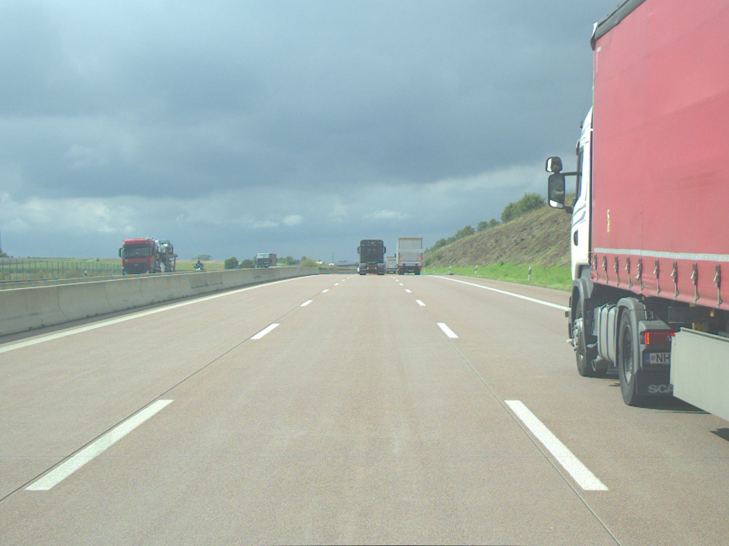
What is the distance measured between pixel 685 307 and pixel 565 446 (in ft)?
7.73

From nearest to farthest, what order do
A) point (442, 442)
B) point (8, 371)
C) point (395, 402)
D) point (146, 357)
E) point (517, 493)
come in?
1. point (517, 493)
2. point (442, 442)
3. point (395, 402)
4. point (8, 371)
5. point (146, 357)

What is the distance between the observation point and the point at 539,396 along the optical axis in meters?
16.4

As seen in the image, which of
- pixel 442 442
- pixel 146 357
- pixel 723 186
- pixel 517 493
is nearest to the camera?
pixel 517 493

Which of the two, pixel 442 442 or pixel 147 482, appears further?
pixel 442 442

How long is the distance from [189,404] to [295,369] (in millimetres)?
4703

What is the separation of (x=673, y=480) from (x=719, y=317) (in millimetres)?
2307

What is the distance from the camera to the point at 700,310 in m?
13.8

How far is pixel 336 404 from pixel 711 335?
12.8 ft

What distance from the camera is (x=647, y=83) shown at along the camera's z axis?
15.0 meters

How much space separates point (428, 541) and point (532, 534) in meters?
0.63

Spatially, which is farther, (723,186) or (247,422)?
(247,422)

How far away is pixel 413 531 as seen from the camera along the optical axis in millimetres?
8551

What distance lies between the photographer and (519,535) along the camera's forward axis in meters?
8.39

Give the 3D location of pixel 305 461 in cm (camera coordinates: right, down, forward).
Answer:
(-43, 136, 1138)

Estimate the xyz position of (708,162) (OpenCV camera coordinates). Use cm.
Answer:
(269, -86, 1218)

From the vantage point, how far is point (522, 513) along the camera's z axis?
9097 millimetres

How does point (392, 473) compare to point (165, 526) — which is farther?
point (392, 473)

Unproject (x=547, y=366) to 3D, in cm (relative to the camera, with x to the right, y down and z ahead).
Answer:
(243, 123, 2071)

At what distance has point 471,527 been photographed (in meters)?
8.62

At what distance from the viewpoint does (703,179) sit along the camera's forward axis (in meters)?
12.3

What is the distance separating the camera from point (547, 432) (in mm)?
13196

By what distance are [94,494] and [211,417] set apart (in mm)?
4588
